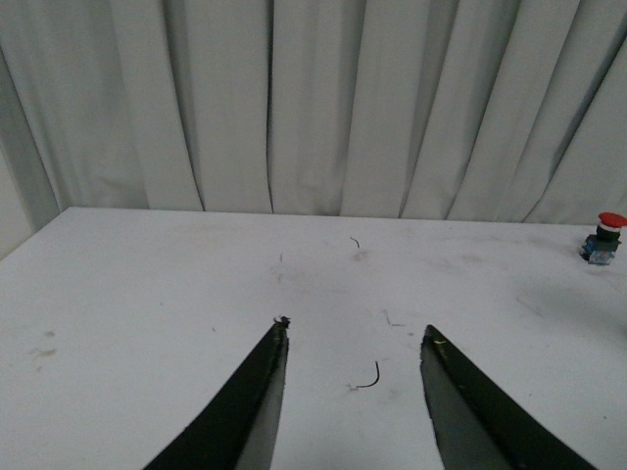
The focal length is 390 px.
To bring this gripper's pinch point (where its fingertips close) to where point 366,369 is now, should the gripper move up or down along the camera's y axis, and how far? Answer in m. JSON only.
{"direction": "down", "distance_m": 0.115}

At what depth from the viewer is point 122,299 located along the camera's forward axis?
1.629 feet

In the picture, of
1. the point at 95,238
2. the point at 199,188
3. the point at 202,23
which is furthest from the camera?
the point at 199,188

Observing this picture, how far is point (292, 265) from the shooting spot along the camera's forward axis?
571mm

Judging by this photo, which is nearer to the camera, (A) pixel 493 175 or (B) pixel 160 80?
(B) pixel 160 80

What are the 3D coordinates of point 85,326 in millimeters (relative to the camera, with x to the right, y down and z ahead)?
(-267, 101, 452)

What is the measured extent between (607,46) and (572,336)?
1.278 ft

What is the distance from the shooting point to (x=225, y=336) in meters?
0.45

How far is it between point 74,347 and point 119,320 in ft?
0.17

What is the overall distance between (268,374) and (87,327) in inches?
18.03

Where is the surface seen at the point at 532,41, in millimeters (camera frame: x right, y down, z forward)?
(289, -264, 511)

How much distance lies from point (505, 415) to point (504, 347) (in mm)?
431

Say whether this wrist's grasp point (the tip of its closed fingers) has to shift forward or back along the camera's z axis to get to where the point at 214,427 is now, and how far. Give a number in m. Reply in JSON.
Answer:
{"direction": "back", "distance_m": 0.037}

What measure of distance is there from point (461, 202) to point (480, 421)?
2.156ft

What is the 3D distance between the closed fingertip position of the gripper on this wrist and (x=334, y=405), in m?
0.30

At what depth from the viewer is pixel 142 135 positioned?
0.60 metres

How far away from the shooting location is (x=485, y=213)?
2.275 ft

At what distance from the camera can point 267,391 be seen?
76 millimetres

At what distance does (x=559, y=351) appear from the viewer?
1.463 feet

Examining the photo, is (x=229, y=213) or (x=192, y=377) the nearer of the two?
(x=192, y=377)

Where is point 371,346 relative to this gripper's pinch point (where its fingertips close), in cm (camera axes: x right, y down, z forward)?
(5.6, 9.8, 34.0)

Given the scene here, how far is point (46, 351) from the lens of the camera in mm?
418

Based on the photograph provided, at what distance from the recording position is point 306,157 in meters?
0.63

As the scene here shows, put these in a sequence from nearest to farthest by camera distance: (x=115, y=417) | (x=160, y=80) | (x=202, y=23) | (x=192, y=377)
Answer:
(x=115, y=417), (x=192, y=377), (x=202, y=23), (x=160, y=80)

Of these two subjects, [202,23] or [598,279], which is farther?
[598,279]

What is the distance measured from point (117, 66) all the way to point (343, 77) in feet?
1.07

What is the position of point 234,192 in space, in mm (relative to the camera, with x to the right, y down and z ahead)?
(-137, -83, 669)
